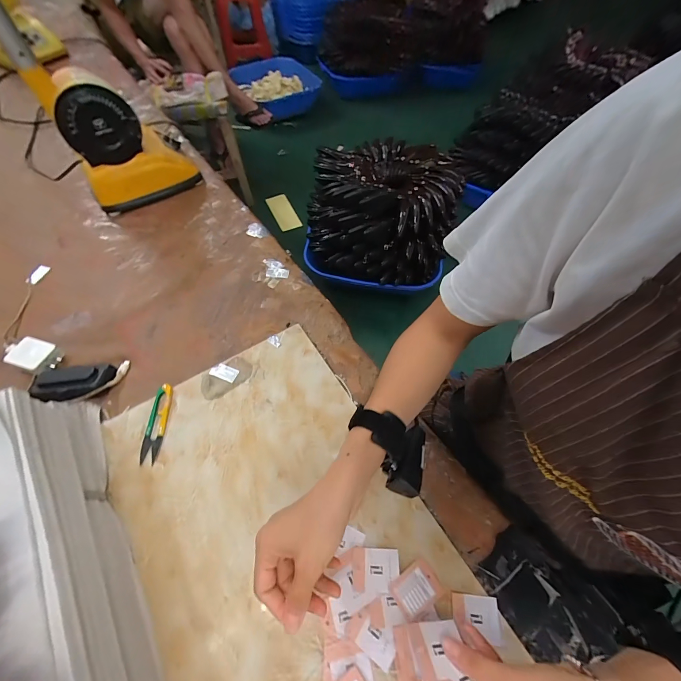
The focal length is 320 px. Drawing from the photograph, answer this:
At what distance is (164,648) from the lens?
12.28 inches

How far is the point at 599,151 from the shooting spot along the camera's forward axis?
7.15 inches

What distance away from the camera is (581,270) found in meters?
0.20

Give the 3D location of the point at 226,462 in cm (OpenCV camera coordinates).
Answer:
(-14.4, 15.3, 39.8)

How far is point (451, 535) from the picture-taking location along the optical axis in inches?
14.65

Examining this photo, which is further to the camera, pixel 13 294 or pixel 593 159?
pixel 13 294

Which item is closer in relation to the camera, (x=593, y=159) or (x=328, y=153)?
(x=593, y=159)

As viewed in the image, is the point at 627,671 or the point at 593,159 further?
the point at 627,671

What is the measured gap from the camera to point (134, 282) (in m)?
0.57

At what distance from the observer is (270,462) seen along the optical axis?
0.40 metres

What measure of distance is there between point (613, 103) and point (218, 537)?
1.629ft

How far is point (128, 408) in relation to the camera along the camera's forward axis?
43.8cm

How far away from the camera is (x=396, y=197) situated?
3.624 ft

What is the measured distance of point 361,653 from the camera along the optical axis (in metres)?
0.31

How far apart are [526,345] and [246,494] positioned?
1.128 ft

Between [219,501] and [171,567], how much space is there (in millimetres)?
76

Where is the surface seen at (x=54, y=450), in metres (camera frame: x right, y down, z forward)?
(-0.300, 0.116, 0.332)

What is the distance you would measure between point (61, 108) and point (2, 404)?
0.52 m

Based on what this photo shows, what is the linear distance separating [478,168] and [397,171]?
52.2 centimetres

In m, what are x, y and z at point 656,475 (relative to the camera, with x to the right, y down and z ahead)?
(0.195, 0.083, 0.195)

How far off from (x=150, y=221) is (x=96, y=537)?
57.6 centimetres

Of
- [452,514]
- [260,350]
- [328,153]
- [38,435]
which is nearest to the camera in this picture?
[38,435]

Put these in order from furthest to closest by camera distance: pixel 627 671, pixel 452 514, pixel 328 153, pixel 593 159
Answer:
pixel 328 153 > pixel 452 514 > pixel 627 671 > pixel 593 159
